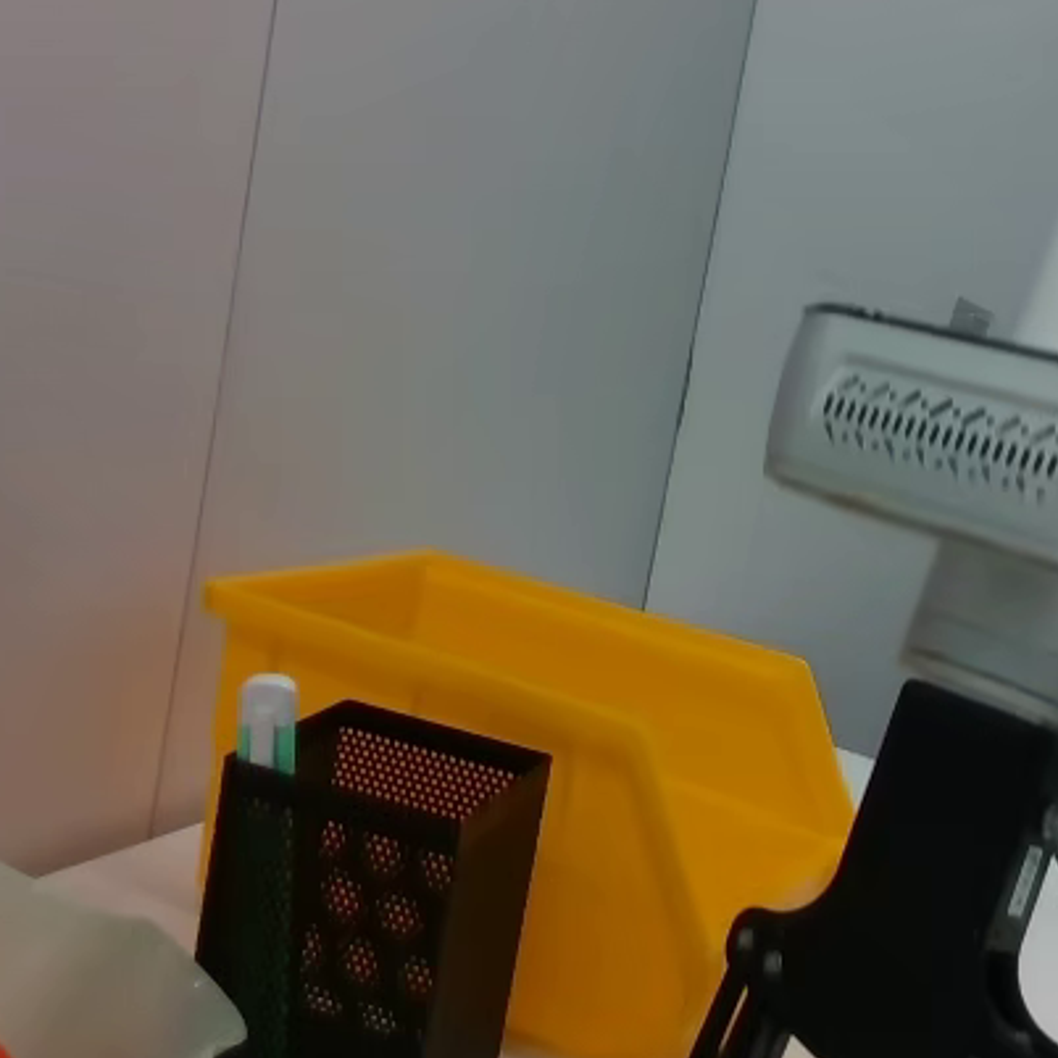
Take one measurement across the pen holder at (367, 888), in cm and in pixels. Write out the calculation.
Actual size ≈ 9.4 cm
Opposite edges: (208, 868), (521, 925)
Size in pixels = √((521 − 208)² + (925 − 868)²) = 318 px
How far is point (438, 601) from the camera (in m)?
0.679
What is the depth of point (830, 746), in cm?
61.2
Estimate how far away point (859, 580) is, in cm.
109.2
